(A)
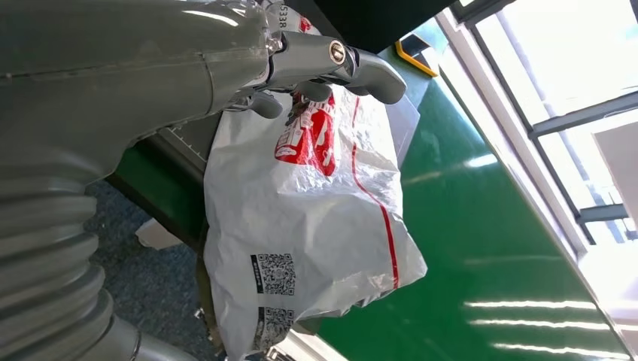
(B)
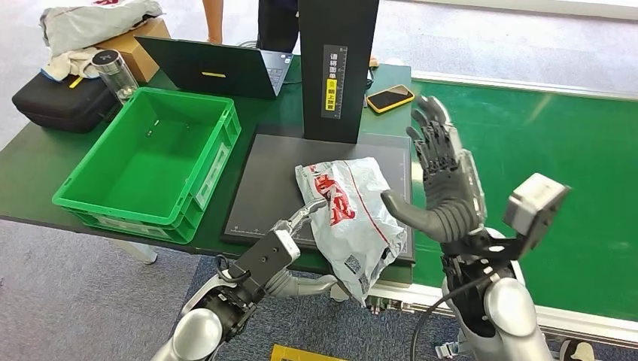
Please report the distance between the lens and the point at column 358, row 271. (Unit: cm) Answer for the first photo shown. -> Approx. 21.7 cm.
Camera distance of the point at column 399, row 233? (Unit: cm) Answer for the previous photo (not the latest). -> Approx. 22.7 cm.
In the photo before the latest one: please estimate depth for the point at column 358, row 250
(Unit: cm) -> Approx. 22.3 cm.
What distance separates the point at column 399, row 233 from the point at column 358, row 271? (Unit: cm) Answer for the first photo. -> Approx. 3.9 cm.
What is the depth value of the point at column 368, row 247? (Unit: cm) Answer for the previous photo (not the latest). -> Approx. 22.4 cm.
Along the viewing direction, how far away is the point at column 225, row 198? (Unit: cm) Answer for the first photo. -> Approx. 25.2 cm.
